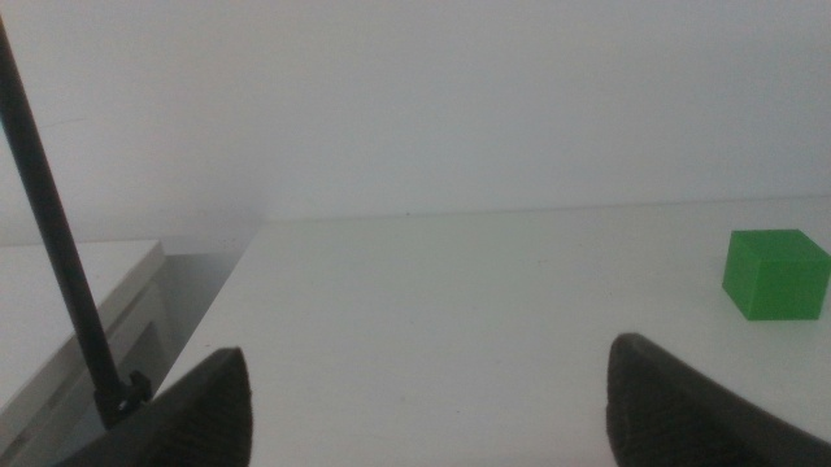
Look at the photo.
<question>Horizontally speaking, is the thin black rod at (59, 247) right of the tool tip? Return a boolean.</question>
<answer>False</answer>
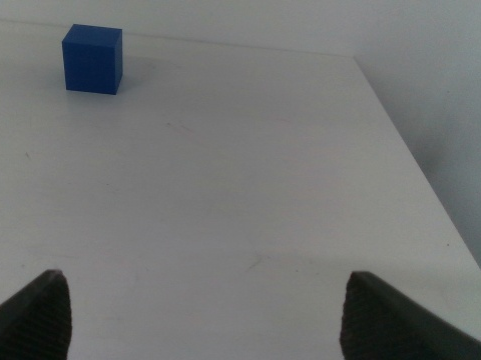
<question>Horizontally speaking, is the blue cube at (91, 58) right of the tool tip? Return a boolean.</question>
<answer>False</answer>
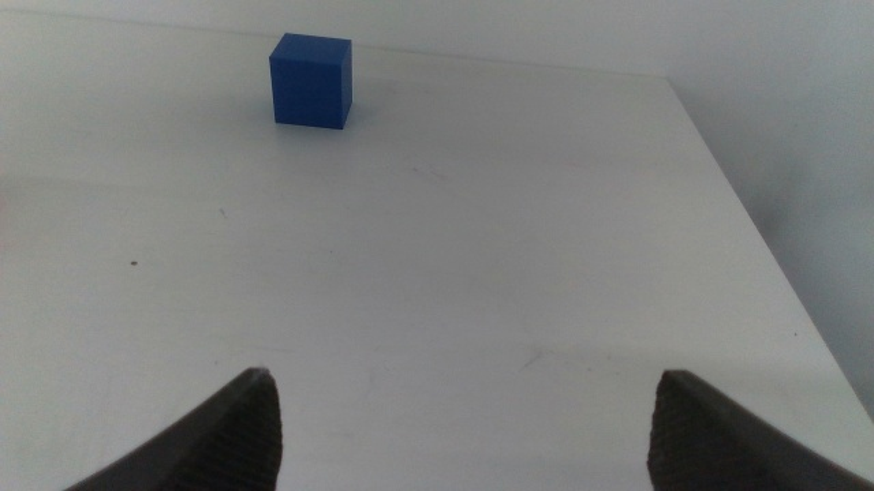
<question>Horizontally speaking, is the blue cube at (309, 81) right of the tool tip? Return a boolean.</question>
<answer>False</answer>
